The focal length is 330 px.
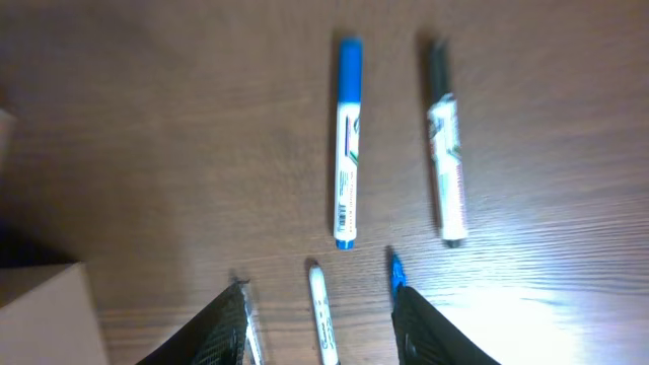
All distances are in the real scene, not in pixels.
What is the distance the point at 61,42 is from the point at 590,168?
38.5 centimetres

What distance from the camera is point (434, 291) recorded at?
25.8cm

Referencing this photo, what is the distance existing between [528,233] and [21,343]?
0.35m

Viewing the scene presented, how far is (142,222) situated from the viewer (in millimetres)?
255

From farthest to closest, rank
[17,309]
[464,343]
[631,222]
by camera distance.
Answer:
[631,222] → [17,309] → [464,343]

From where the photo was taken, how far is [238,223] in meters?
0.25

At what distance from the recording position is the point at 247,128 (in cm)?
23.6

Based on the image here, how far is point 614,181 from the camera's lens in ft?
0.77

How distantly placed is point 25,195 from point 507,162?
0.36m

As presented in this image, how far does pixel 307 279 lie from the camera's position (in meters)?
0.26

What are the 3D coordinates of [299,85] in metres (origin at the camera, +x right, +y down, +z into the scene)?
(-0.015, -0.066, 0.228)

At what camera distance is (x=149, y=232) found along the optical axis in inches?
10.11

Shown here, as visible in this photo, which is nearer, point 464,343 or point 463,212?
point 464,343

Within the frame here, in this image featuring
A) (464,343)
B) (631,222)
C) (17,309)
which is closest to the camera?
(464,343)

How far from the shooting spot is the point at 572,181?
235 mm

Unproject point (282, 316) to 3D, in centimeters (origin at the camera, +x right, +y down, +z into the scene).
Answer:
(-3.2, 11.1, 26.9)

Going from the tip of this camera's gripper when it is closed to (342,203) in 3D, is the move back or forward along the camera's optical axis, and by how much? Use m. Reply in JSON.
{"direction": "forward", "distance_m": 0.135}

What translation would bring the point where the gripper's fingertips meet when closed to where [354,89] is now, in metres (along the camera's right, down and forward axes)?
(0.021, -0.094, 0.118)

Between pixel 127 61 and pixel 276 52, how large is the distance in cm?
10.6

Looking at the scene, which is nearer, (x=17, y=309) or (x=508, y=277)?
(x=17, y=309)

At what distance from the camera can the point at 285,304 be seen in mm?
266

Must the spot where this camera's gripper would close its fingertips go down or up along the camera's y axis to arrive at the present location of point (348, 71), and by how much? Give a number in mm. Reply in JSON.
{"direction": "up", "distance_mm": 106}

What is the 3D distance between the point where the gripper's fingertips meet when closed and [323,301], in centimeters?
16.9

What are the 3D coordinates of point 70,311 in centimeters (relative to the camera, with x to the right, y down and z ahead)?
(-19.1, 9.9, 24.8)

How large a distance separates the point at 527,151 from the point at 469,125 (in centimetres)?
4.7

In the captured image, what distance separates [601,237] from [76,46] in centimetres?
40.6
